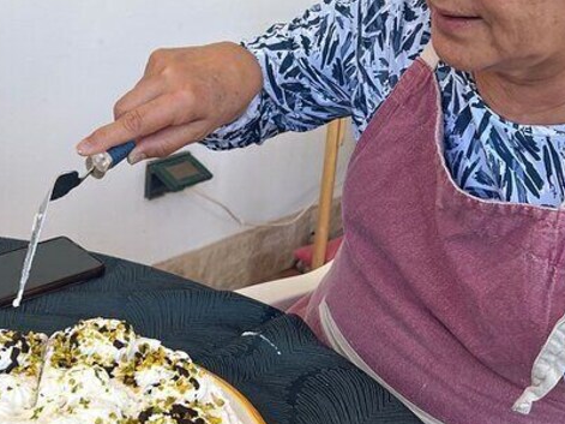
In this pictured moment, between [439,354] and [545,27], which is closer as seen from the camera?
[545,27]

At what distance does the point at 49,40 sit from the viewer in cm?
191

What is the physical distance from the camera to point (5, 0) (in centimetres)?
180

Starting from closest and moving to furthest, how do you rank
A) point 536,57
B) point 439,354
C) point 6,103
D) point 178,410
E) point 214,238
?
point 178,410, point 536,57, point 439,354, point 6,103, point 214,238

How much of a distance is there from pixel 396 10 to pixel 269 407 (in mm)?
594

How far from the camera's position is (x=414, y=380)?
1.16 meters

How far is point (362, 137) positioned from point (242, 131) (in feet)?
0.63

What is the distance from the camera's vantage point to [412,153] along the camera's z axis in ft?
3.80

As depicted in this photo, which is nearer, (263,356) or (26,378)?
(26,378)

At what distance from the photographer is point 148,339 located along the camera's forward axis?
0.91m

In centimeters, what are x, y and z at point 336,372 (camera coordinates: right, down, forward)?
(6, 18, 100)

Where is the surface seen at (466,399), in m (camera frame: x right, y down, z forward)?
(0.22, 0.23, 1.12)

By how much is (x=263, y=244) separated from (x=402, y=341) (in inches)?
61.1

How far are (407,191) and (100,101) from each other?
110 centimetres

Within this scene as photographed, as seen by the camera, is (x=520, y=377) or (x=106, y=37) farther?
(x=106, y=37)

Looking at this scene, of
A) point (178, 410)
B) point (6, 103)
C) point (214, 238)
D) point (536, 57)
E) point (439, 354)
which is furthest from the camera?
point (214, 238)

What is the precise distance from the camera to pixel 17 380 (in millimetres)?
821

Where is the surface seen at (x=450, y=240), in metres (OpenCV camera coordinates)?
(0.20, 0.03, 1.10)

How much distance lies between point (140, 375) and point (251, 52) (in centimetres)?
60

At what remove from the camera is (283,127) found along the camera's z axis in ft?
4.50

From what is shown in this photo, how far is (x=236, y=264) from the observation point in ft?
8.72

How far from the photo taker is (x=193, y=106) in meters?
1.14

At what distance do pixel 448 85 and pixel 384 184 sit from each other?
15 centimetres
